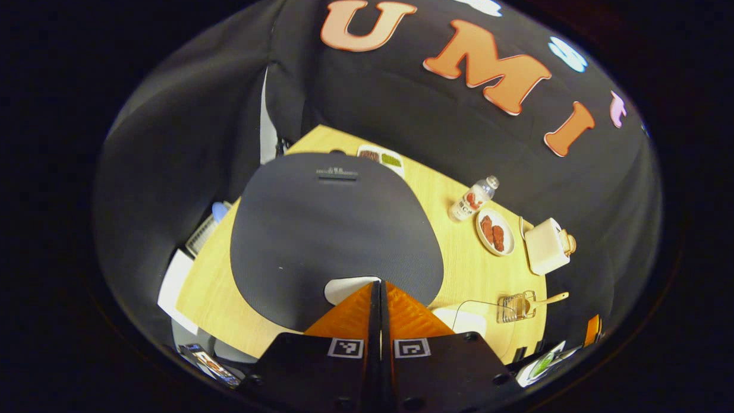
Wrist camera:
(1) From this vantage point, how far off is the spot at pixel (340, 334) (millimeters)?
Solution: The spot at pixel (340, 334) sits about 74 millimeters away.
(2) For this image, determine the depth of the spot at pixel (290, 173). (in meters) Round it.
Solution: I'd estimate 0.19 meters.
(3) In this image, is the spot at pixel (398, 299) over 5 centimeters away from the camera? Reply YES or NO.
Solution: YES
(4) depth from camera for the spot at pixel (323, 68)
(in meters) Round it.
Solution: The spot at pixel (323, 68) sits about 0.52 meters away.
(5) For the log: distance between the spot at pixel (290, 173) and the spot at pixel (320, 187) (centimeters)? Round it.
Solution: I'd say 4 centimeters.
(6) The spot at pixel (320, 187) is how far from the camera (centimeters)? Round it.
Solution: Its depth is about 19 centimeters.
